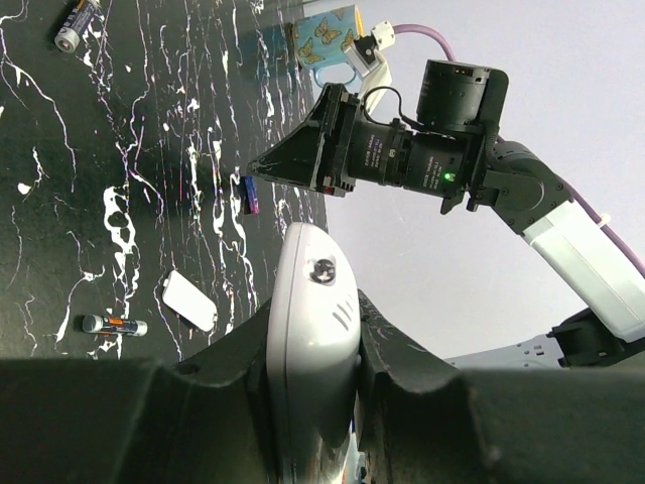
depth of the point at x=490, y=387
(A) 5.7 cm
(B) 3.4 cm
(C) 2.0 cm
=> B
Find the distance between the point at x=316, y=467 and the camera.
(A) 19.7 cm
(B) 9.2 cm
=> B
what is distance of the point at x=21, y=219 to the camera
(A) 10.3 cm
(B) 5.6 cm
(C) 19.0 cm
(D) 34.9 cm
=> C
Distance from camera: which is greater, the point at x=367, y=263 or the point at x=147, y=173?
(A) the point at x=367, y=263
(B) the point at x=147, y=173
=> A
